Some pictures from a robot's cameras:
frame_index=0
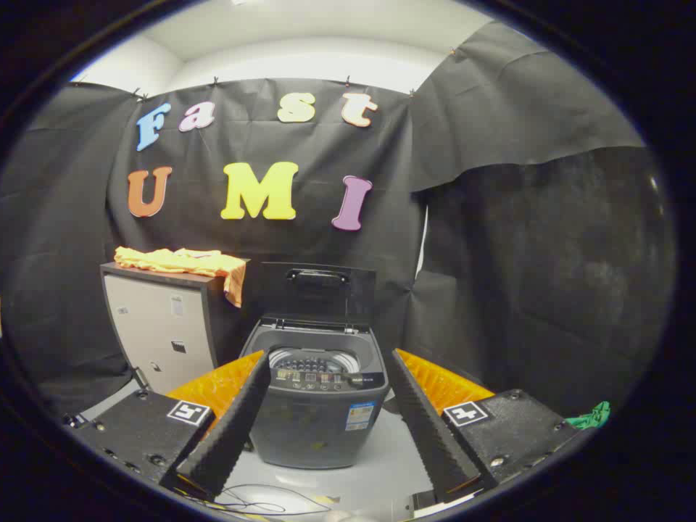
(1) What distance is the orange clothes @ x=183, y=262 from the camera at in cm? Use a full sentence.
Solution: The camera sees the orange clothes @ x=183, y=262 at a depth of 46.9 cm.
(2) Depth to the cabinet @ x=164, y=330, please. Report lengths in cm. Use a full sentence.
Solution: The estimated depth of the cabinet @ x=164, y=330 from the camera is 40.8 cm.
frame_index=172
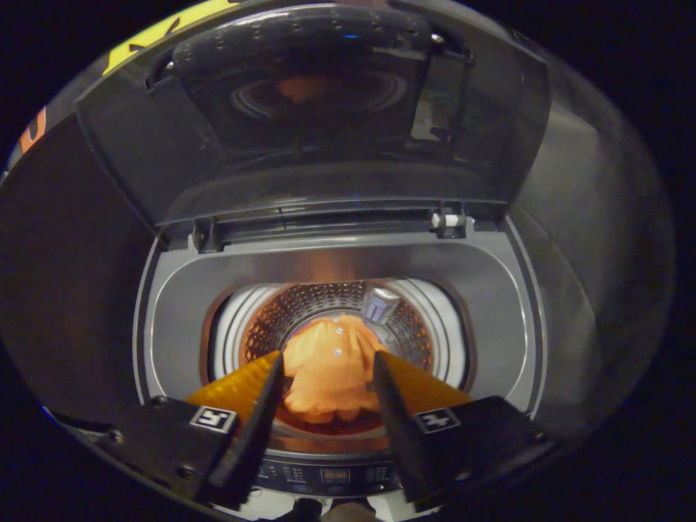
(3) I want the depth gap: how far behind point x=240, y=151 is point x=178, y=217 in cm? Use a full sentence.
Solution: Point x=178, y=217 is farther from the camera than point x=240, y=151 by 4.3 cm.
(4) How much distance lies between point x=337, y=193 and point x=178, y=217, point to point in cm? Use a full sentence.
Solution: The straight-line distance between point x=337, y=193 and point x=178, y=217 is 18.1 cm.
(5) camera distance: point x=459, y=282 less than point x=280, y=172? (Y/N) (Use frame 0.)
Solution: Y
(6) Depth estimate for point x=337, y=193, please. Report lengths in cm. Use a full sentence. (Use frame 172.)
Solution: As far as I can tell, point x=337, y=193 is 21.1 cm from the camera.
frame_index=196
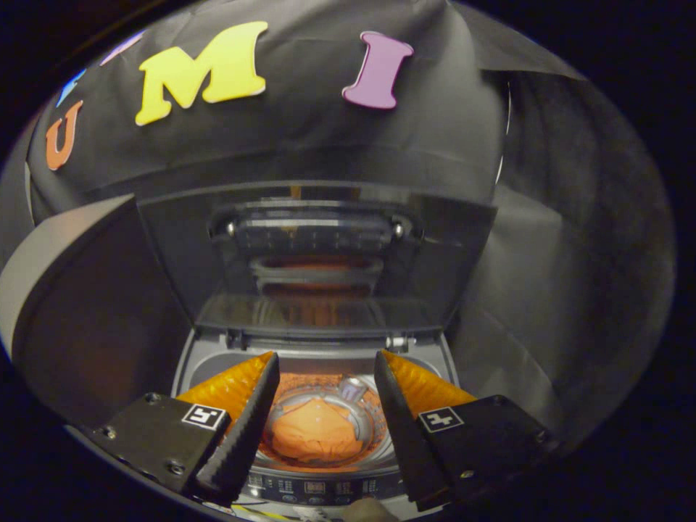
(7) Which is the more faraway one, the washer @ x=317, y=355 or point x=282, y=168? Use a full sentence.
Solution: Ranking the washer @ x=317, y=355 and point x=282, y=168 by depth, the farther comes out as point x=282, y=168.
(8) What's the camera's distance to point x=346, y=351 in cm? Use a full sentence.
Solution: The camera is separated from point x=346, y=351 by 30.5 cm.
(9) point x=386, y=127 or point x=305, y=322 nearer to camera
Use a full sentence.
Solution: Between point x=305, y=322 and point x=386, y=127, the nearer to the camera turns out to be point x=305, y=322.
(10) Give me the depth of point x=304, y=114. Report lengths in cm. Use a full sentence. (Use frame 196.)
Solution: As far as I can tell, point x=304, y=114 is 41.1 cm from the camera.
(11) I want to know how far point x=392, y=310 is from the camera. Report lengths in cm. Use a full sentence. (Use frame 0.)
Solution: Relative to the camera, point x=392, y=310 sits at a depth of 108.3 cm.
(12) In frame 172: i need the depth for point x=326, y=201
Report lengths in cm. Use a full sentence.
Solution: The depth of point x=326, y=201 is 21.6 cm.
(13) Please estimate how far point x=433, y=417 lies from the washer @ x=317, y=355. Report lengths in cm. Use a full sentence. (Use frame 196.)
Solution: Measured point to point, point x=433, y=417 and the washer @ x=317, y=355 are 25.4 cm apart.
